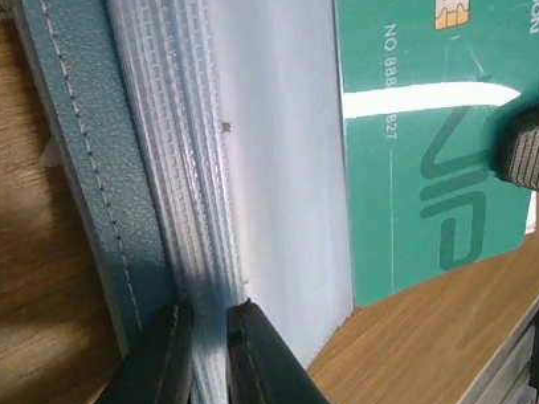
Prompt: sideways + vertical offset from gripper axis to the green card located at x=444, y=36
Response: Right 5.1 centimetres and up 4.6 centimetres.

Prompt: How far must the end effector move forward until its tips are level with the green card located at x=444, y=36?
Response: About 4.0 centimetres.

